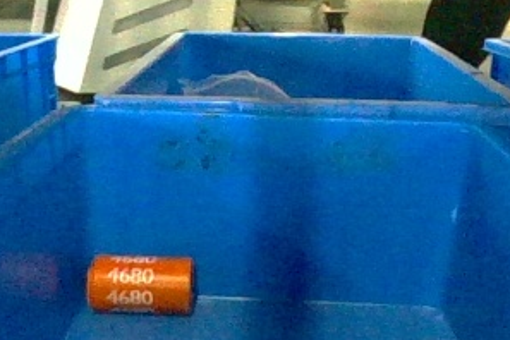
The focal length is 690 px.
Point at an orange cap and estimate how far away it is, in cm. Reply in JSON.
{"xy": [153, 285], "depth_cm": 52.0}
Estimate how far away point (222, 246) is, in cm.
54.8
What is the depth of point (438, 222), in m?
0.530
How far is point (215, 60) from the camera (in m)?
0.949
